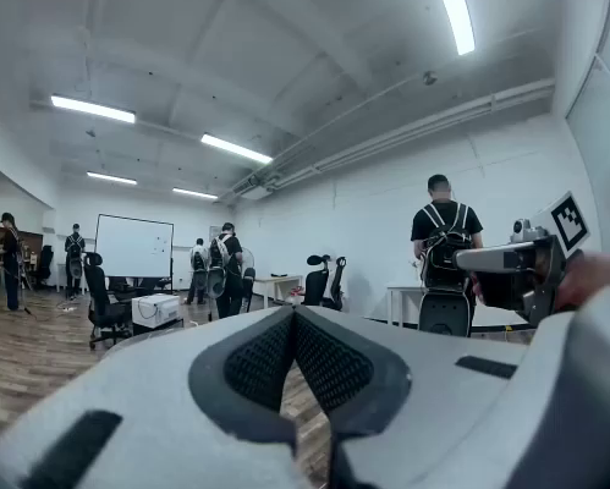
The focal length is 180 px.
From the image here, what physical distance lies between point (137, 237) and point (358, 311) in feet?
12.62

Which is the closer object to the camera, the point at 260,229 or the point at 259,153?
the point at 259,153

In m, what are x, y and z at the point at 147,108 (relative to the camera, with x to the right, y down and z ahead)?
(-2.718, -2.265, 1.967)

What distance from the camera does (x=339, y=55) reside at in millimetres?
1733

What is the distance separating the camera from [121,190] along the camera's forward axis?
365.7 cm

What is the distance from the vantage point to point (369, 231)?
3.10 meters

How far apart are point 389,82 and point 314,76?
4.052 feet

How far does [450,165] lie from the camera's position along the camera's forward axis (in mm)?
2182

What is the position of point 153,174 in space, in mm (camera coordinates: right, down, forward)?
(-4070, -1771, 3766)

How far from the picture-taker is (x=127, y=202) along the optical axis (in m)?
3.83

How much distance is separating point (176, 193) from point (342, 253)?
5.40 meters

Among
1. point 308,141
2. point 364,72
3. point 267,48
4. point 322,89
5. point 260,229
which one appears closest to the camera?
point 267,48

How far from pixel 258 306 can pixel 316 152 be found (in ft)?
12.54

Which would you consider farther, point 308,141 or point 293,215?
point 293,215

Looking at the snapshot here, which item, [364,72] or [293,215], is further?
[293,215]

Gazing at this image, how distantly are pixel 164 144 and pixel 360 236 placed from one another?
4471mm

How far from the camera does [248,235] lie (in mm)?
5744

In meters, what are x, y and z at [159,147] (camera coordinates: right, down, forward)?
(-3.216, -2.060, 2.985)

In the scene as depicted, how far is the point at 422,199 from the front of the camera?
2504mm

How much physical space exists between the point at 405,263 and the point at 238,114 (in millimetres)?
3783

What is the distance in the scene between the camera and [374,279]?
3022 mm

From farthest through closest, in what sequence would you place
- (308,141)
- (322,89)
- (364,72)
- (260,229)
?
(260,229), (308,141), (322,89), (364,72)

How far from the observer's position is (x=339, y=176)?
3.53 metres
